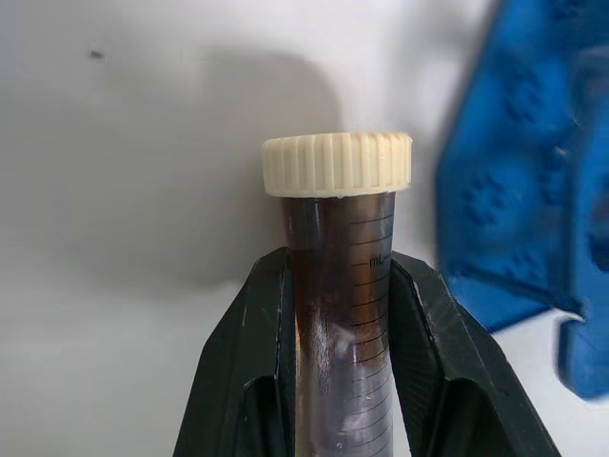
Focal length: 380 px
What's the z-distance of the spot at column 432, row 210 from the camera?
a) 0.08 metres
b) 0.05 metres
c) 0.12 metres
d) 0.20 metres
c
Tell which is farther away: the spot at column 352, row 278 or the spot at column 472, row 134.
a) the spot at column 472, row 134
b) the spot at column 352, row 278
a
Work out how far the dark brown test tube seen at column 341, row 315 is from the camera's viewpoint.
a) 0.08 metres
b) 0.12 metres
a
Which is nearest the camera out of the spot at column 113, row 329 and the spot at column 458, row 265?
a) the spot at column 113, row 329
b) the spot at column 458, row 265
a
What depth does the camera see the spot at column 348, row 391 at?
a) 0.09 metres
b) 0.06 metres
a
How far does the camera sit from the spot at column 264, row 89?
a) 0.01 metres
b) 0.09 metres
c) 0.05 metres
d) 0.02 metres
b
How far would I have to move to get from the spot at column 352, row 278 to the spot at column 458, row 265 in a straight line?
a) 0.12 metres
b) 0.06 metres
b
